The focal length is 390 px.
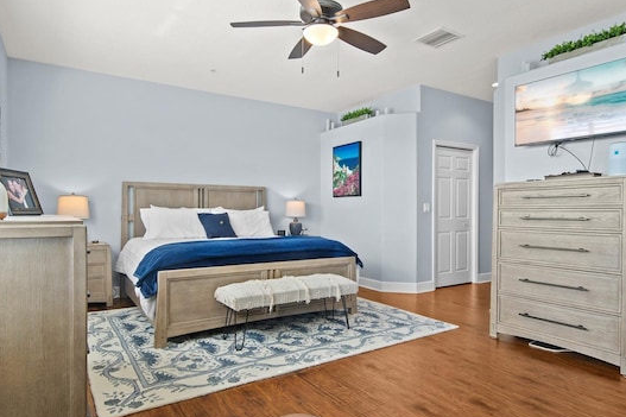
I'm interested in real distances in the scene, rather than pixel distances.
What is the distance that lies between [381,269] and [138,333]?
3201 mm

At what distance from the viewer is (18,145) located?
14.1ft

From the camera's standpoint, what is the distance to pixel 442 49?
4.11m

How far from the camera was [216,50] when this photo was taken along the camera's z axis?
4.08 m

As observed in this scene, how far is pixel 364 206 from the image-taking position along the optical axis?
18.8 feet

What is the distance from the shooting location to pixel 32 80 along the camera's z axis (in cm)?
440

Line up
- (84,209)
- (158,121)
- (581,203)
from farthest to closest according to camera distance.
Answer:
(158,121) → (84,209) → (581,203)

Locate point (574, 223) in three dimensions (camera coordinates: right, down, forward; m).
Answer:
(1.93, 0.12, 2.97)

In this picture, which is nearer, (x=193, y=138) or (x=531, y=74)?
(x=531, y=74)

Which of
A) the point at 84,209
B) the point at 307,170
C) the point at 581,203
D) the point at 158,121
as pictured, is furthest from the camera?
the point at 307,170

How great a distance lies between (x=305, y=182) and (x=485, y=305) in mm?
3262

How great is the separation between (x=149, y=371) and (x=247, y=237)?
105 inches

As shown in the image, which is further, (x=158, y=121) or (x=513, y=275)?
(x=158, y=121)

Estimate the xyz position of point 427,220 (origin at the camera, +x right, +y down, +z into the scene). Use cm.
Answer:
(154, 17, 537)

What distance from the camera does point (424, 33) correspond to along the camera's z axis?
3748 mm

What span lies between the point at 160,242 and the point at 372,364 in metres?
2.58

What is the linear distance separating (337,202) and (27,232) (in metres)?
5.24

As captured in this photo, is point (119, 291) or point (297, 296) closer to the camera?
point (297, 296)

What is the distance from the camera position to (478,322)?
3840mm

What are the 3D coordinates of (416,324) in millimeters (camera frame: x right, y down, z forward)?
(973, 1102, 3710)

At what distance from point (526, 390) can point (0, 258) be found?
2.73 metres

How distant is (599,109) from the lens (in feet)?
10.7

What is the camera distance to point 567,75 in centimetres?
344
